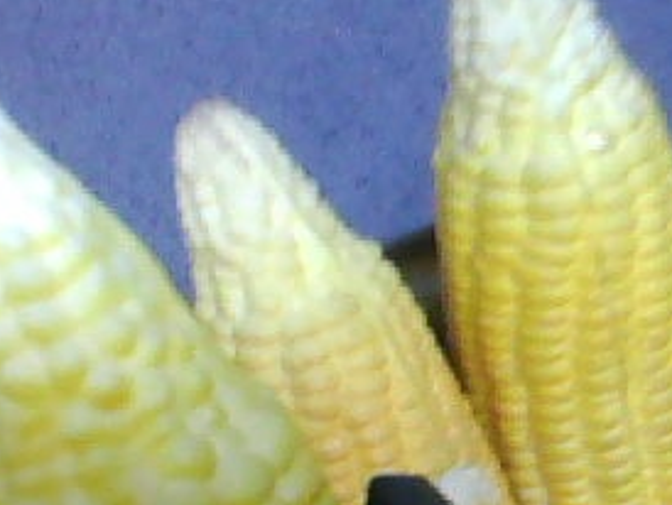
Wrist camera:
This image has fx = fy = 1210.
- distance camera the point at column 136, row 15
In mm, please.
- 460mm
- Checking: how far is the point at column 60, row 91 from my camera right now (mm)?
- 436mm
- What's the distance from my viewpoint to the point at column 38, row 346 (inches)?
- 3.8in
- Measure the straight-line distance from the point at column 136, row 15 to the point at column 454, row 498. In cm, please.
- 30.6cm
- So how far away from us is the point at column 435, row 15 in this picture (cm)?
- 47.9cm
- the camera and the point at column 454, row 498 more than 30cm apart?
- no
